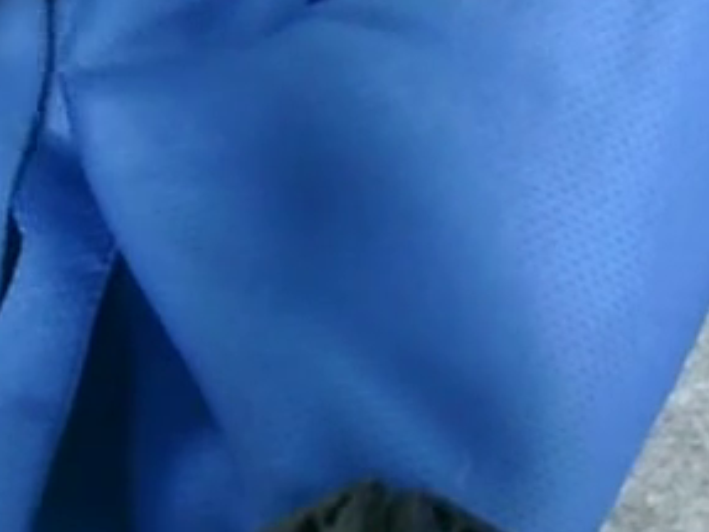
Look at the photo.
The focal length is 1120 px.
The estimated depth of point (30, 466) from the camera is 154 mm.
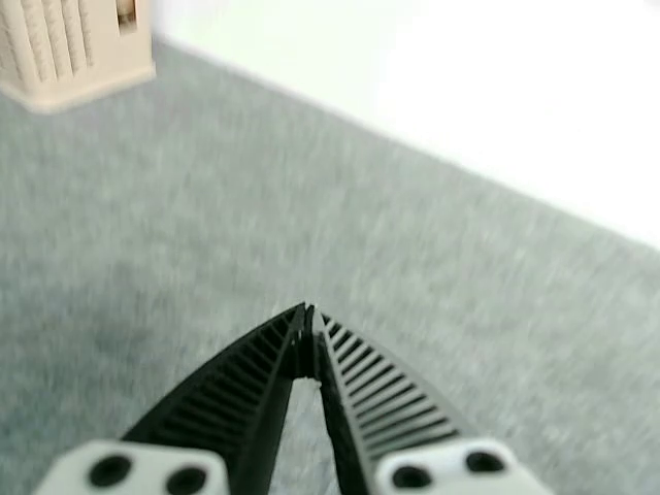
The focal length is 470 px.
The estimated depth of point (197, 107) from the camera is 446 mm.
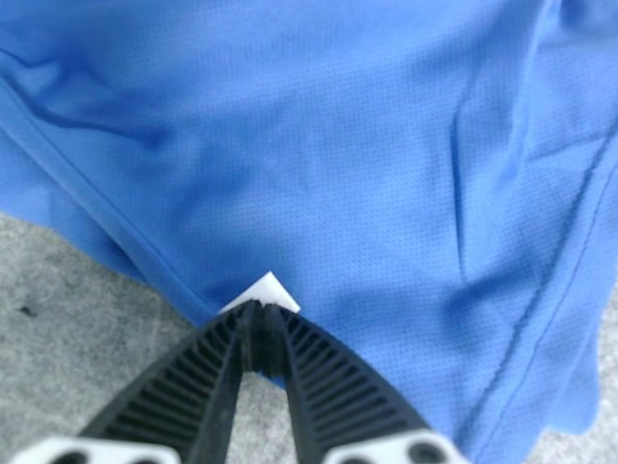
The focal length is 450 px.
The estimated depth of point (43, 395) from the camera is 135 mm.
